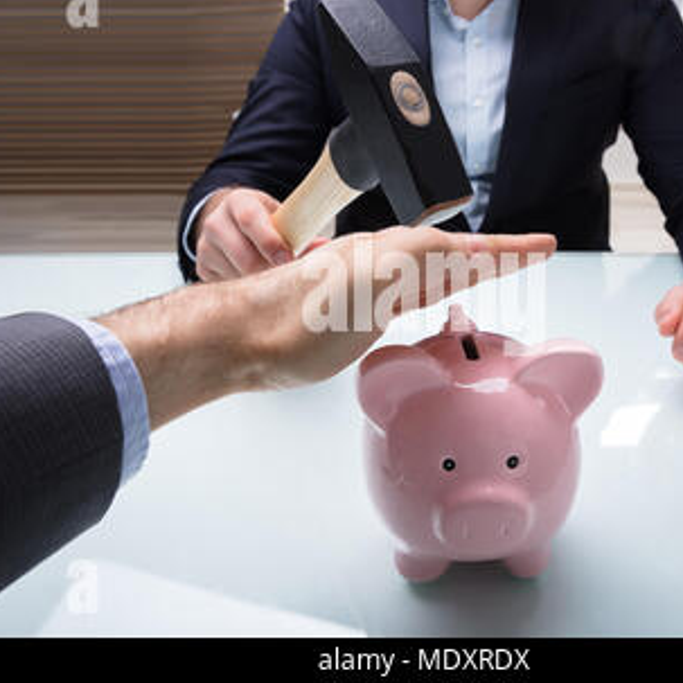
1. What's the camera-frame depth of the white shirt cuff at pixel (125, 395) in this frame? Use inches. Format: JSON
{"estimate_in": 21.8}
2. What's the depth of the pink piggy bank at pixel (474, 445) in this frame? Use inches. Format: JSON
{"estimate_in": 21.9}
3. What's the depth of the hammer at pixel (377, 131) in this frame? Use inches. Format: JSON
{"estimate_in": 27.0}
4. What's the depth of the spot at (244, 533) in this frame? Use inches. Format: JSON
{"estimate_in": 25.3}
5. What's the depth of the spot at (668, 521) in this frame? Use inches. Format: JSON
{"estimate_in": 25.6}
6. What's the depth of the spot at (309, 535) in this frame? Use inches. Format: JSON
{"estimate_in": 25.2}
